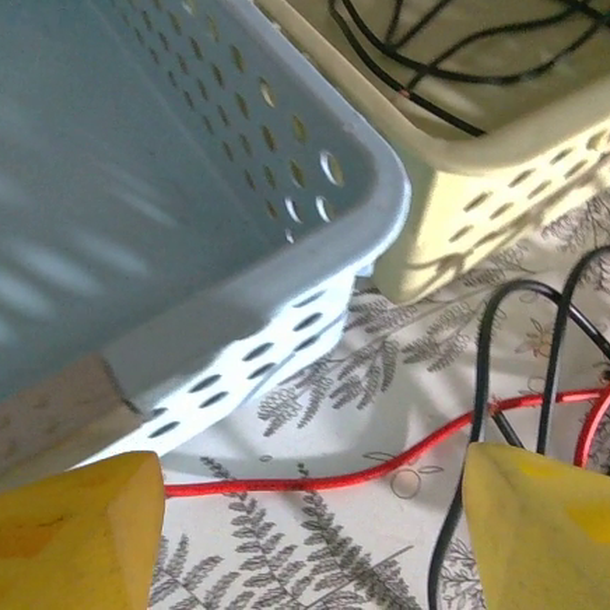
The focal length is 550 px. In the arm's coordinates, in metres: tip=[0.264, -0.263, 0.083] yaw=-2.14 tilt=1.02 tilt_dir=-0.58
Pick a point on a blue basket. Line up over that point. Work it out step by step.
Blue basket: pixel (100, 158)
Spot straight below the gripper: (312, 529)
Offset right in the image ≈ -0.081 m
Offset up in the image ≈ 0.134 m
Image right, in the arm's axes = (cos(yaw), sin(yaw)) = (cos(-2.14), sin(-2.14)) = (-0.539, -0.842)
Image up, in the arm's axes = (-sin(yaw), cos(yaw)) = (0.842, -0.539)
Move = offset right × image right + offset up × image up = -0.081 × (-0.539, -0.842) + 0.134 × (0.842, -0.539) = (0.156, -0.004) m
Target = tip + move = (0.264, -0.263) + (0.156, -0.004) = (0.420, -0.267) m
Length of the move = √(0.156² + (-0.004)²) = 0.156 m
Lined up already (within 0.02 m)? 0.156 ≥ 0.02, so no
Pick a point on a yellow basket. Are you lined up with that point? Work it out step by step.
Yellow basket: pixel (570, 130)
Spot straight below the gripper: (312, 529)
Offset right in the image ≈ 0.053 m
Offset up in the image ≈ 0.061 m
Image right, in the arm's axes = (cos(yaw), sin(yaw)) = (cos(-2.14), sin(-2.14)) = (-0.539, -0.842)
Image up, in the arm's axes = (-sin(yaw), cos(yaw)) = (0.842, -0.539)
Move = offset right × image right + offset up × image up = 0.053 × (-0.539, -0.842) + 0.061 × (0.842, -0.539) = (0.023, -0.078) m
Target = tip + move = (0.264, -0.263) + (0.023, -0.078) = (0.287, -0.341) m
Length of the move = √(0.023² + (-0.078)²) = 0.081 m
Lined up (within 0.02 m)? 0.081 ≥ 0.02, so no
